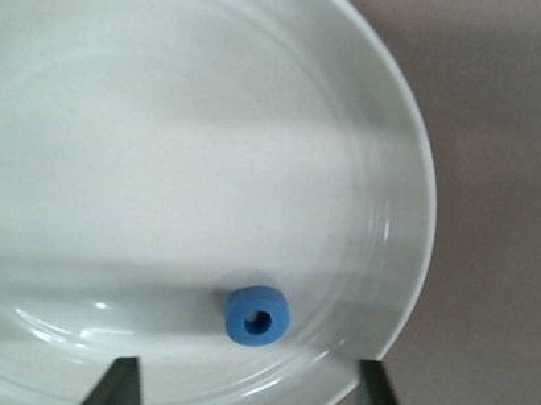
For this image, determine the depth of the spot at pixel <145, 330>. 19.6 centimetres, roughly.
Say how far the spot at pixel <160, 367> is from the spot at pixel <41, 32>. Roughly 12.9 centimetres in a straight line.
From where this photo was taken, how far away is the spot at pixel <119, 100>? It's 15.8 centimetres away.
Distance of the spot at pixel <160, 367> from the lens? Close to 20.4 centimetres.
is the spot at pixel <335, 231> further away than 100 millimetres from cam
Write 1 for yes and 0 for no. 1
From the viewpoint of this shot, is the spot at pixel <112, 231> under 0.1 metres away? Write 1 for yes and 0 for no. 0
